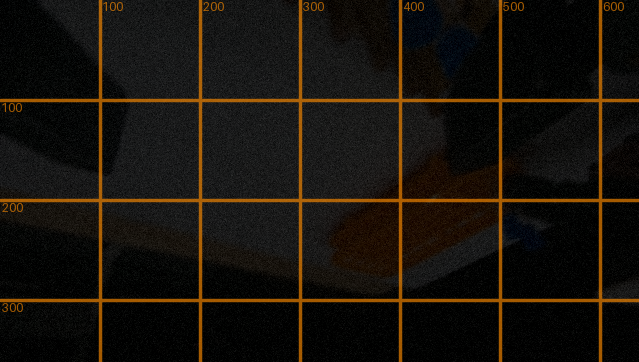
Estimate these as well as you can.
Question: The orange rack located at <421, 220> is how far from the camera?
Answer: 0.375 m

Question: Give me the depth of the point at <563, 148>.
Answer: 0.384 m

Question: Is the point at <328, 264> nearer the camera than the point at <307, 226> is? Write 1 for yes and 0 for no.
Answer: 0

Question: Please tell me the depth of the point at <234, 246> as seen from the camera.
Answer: 0.495 m

